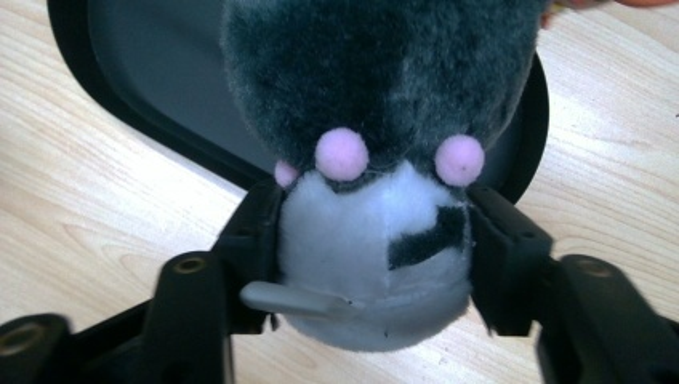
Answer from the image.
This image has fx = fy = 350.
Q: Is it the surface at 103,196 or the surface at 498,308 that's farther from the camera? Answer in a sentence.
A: The surface at 103,196 lies farther out.
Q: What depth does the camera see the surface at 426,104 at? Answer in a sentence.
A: Its depth is about 0.07 m.
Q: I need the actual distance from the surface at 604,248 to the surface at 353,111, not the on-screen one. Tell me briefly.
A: Somewhere around 0.23 m.
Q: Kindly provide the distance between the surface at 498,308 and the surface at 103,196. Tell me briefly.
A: About 0.26 m, straight-line.
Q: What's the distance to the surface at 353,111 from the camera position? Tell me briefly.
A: Somewhere near 0.07 m.
